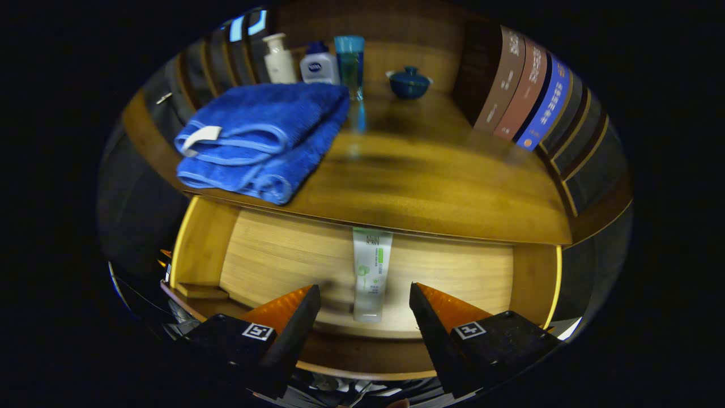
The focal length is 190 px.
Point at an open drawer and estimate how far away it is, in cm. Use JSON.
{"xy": [272, 255], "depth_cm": 21.8}
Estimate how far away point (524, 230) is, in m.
0.13
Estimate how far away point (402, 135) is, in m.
0.20
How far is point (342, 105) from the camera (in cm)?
19.8
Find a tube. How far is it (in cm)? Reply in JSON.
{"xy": [370, 272], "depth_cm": 19.7}
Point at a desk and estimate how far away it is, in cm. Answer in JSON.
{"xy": [430, 192], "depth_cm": 15.8}
